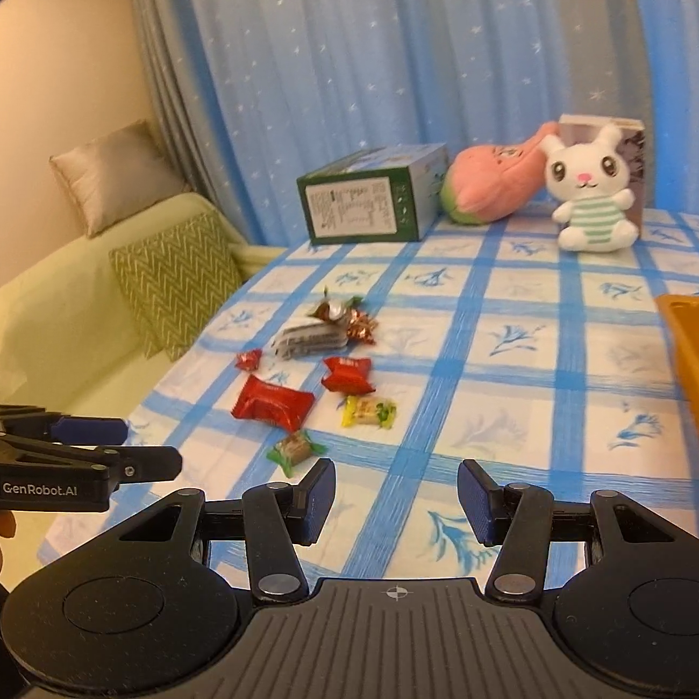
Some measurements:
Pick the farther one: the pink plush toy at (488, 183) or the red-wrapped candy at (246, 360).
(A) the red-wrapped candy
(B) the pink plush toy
(B)
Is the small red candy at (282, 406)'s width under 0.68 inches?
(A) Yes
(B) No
(B)
